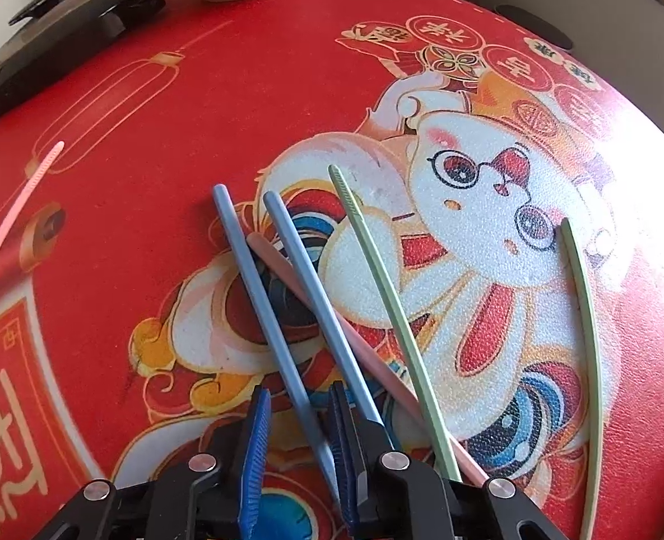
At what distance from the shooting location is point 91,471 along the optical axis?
10.3 cm

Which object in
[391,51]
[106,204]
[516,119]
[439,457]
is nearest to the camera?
[439,457]

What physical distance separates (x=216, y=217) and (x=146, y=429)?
0.331ft

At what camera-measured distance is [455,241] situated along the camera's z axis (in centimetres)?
15.4

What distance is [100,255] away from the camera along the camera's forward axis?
0.486ft

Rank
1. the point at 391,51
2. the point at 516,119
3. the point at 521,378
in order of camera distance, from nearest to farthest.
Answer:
the point at 521,378 < the point at 516,119 < the point at 391,51

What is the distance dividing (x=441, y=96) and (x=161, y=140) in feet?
0.592

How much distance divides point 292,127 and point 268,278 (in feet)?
0.311

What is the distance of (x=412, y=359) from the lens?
4.64 inches

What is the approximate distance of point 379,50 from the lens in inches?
9.00

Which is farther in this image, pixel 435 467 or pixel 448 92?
pixel 448 92

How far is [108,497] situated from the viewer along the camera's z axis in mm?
52

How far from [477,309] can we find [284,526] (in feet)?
0.387

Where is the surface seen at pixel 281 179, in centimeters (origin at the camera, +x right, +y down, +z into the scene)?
(-2.4, -4.6, 16.7)

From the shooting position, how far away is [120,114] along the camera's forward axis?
0.199m

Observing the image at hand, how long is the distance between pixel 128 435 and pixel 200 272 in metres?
0.078

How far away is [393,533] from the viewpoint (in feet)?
0.192

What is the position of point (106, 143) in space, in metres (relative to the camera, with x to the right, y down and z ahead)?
(-0.147, -0.091, 0.185)

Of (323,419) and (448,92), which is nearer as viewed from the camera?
(323,419)

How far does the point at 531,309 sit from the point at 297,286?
0.352ft

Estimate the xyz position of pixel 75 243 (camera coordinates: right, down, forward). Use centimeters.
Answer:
(-13.8, -1.9, 15.1)

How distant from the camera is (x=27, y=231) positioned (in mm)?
157

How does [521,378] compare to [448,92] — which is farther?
[448,92]
